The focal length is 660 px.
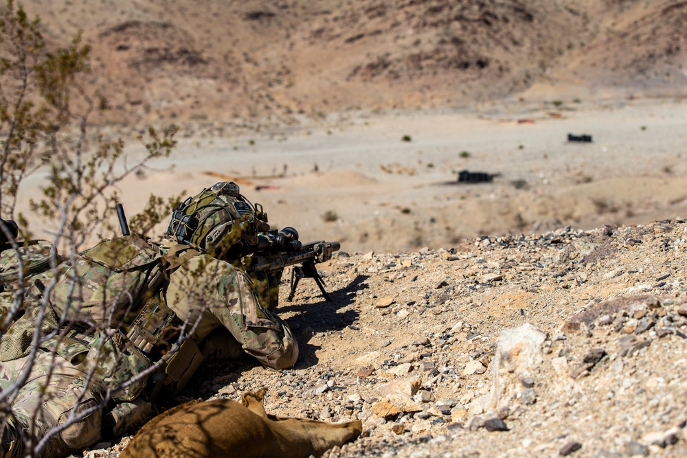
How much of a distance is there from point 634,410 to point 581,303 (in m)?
2.10

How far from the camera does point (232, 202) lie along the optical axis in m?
6.04

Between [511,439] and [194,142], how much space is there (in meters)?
27.9

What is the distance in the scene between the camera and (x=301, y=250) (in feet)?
22.2

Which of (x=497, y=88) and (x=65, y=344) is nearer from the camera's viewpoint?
(x=65, y=344)

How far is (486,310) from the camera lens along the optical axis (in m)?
6.03

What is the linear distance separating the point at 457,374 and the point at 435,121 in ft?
100

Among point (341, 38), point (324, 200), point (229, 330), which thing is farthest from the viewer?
point (341, 38)

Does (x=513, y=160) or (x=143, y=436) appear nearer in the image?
(x=143, y=436)

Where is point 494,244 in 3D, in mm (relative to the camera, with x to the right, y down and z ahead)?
(1876, 196, 8203)

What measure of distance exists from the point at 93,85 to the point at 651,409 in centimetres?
4402

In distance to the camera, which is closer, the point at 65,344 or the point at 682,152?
the point at 65,344

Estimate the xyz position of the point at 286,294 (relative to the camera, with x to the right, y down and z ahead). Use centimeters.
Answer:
(-67, 77, 778)

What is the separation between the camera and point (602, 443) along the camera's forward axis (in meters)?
3.21

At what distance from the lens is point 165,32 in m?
49.6

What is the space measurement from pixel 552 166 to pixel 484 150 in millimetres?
4034

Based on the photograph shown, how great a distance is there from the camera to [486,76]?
43875mm

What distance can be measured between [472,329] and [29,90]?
389 centimetres

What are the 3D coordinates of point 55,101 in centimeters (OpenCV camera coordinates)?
(-165, -73, 380)

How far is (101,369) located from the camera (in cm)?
453

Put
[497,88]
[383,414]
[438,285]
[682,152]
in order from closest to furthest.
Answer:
[383,414]
[438,285]
[682,152]
[497,88]

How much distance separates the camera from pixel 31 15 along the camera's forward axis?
48719 mm

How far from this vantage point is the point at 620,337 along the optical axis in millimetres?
4129
